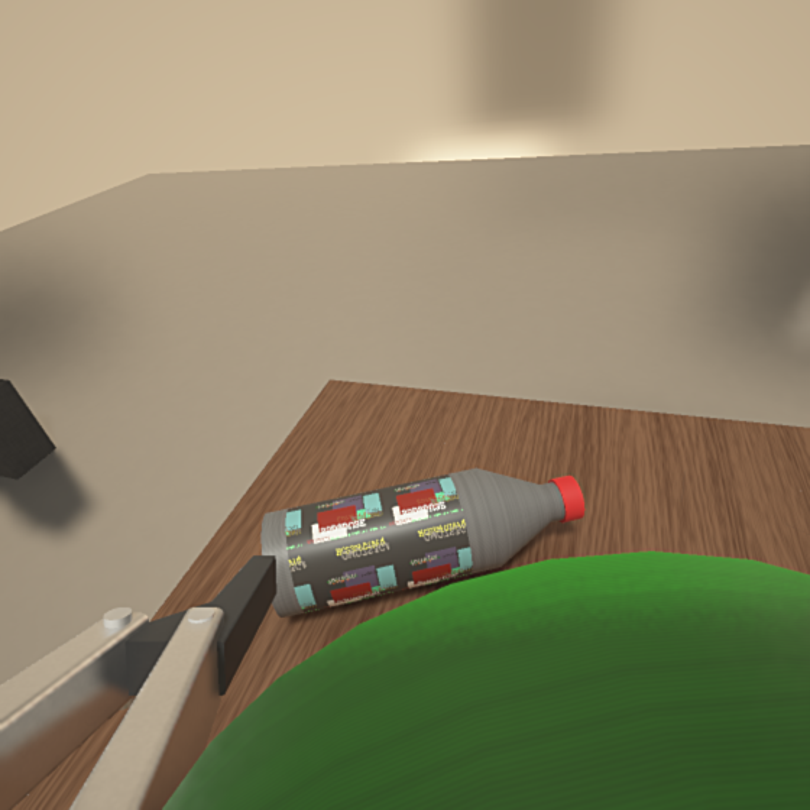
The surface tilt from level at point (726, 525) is 0°.
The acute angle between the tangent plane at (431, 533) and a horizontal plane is 43°.
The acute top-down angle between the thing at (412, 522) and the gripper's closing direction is 11°.
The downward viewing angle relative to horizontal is 37°.
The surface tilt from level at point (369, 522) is 18°.
